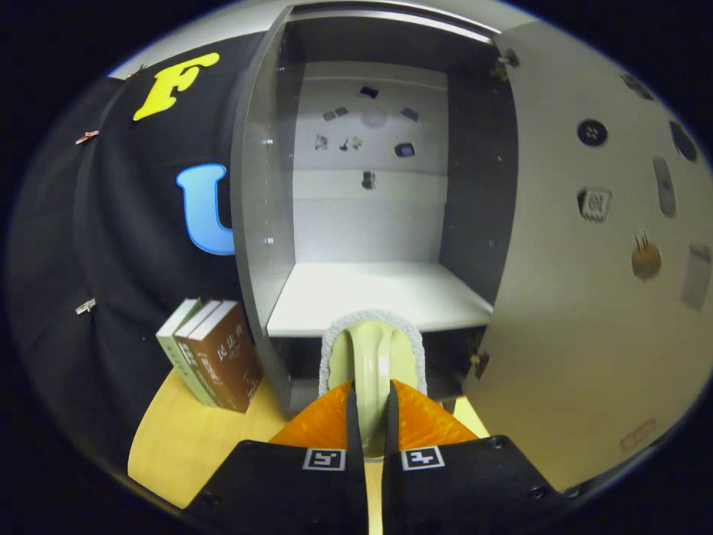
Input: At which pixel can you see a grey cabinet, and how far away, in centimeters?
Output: (260, 194), 29.6 centimeters
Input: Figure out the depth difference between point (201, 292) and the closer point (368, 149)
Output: 16.4 centimeters.
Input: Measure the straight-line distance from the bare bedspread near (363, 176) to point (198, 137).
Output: Bare bedspread not visible.
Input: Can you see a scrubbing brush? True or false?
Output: True.
